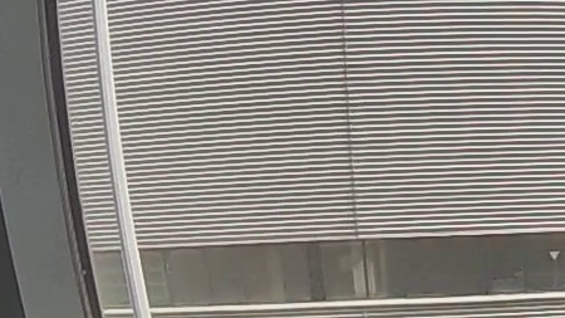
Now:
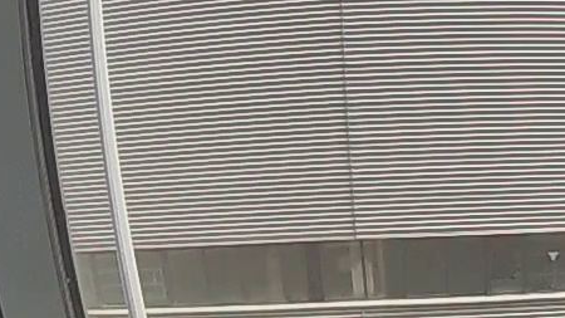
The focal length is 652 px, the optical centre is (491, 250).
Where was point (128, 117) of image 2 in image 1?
[132, 117]
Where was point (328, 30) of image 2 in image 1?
[335, 29]
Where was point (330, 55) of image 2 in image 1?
[337, 53]
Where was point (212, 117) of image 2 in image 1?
[223, 113]
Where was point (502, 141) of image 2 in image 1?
[504, 136]
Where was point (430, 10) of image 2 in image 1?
[434, 9]
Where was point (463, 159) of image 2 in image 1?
[466, 153]
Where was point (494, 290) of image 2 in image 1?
[496, 281]
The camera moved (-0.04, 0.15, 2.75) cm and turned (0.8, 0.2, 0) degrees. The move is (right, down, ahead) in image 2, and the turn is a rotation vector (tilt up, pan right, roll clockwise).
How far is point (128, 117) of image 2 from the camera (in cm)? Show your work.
In image 1: (132, 117)
Lens distortion: too large to triangulate
Depth by eye: about 77.5 cm
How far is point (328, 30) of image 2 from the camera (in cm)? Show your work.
In image 1: (335, 29)
Lens distortion: too large to triangulate
Depth by eye: about 76.7 cm
